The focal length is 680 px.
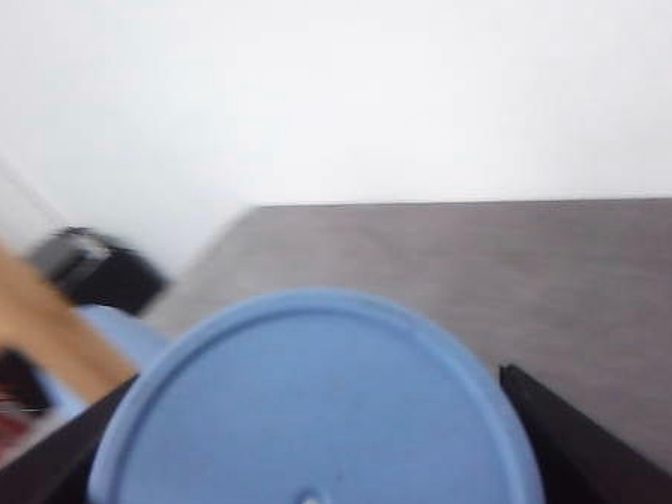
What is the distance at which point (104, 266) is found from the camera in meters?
1.453

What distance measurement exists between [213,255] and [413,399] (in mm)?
1002

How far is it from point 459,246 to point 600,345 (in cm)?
22.1

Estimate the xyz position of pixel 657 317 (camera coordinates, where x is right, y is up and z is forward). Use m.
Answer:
(0.229, -0.046, 0.492)

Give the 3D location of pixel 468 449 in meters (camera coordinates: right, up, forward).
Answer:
(0.016, -0.024, 0.084)

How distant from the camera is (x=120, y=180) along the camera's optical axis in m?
1.405

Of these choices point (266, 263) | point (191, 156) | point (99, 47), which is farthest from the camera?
point (191, 156)

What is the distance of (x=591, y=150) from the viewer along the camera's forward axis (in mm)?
592

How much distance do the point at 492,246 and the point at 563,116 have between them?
144 millimetres

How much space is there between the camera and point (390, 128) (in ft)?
2.414

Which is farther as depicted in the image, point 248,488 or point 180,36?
point 180,36

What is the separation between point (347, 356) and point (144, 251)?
158.7 centimetres

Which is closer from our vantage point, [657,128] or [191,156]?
[657,128]

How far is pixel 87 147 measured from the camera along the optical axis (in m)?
1.394

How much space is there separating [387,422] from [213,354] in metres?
0.024

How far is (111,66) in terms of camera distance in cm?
102.9

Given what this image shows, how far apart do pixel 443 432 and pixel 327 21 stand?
64.8 centimetres

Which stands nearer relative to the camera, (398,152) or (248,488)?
(248,488)

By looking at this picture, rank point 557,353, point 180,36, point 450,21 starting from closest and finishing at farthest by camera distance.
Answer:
1. point 557,353
2. point 450,21
3. point 180,36

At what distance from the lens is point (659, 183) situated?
573mm

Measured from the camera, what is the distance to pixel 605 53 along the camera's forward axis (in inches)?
20.45

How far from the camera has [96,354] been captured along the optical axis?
0.274m

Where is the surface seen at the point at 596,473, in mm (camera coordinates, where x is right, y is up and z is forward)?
(29, -25, 79)
